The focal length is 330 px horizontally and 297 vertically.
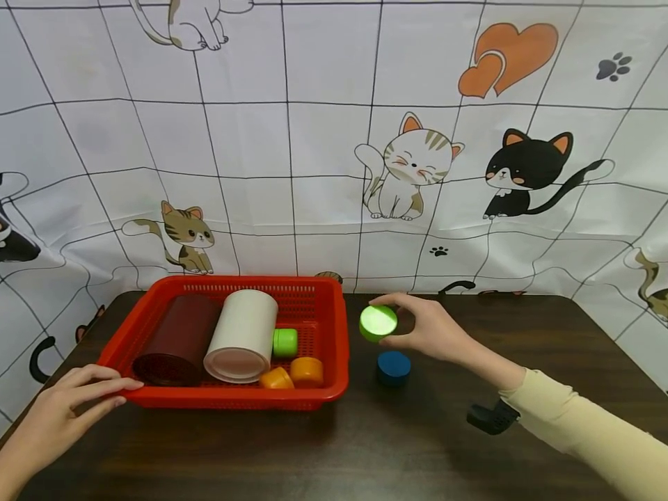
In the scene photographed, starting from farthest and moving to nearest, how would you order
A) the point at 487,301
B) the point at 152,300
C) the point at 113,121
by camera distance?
the point at 487,301
the point at 152,300
the point at 113,121

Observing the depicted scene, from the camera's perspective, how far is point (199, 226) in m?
0.61

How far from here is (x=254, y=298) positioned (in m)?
0.58

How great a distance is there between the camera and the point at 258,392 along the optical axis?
46.5cm

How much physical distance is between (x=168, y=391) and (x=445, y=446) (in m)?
0.39

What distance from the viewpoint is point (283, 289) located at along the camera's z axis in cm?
63.2

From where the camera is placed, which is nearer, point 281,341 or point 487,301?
point 281,341

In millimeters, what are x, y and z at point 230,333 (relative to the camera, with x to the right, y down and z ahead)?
(-166, 145, 525)

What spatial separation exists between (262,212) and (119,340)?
30.6 cm

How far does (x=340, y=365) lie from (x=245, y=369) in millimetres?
155

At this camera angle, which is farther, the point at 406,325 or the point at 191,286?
the point at 191,286

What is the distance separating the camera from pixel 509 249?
25.56 inches

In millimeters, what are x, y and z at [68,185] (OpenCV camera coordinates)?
(-439, -120, 528)

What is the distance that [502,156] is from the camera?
535mm

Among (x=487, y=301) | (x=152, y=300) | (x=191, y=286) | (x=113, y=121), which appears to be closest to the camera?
(x=113, y=121)

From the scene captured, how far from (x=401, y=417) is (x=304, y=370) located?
0.542ft

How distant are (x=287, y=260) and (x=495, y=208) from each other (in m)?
0.39

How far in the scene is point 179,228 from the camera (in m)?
0.64

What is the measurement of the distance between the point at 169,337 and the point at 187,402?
10.9 cm

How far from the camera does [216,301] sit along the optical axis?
59.5 cm

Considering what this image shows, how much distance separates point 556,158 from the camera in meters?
0.52

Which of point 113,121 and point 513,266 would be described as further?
point 513,266

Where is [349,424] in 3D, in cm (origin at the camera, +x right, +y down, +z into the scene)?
(2.2, 28.3, 49.4)
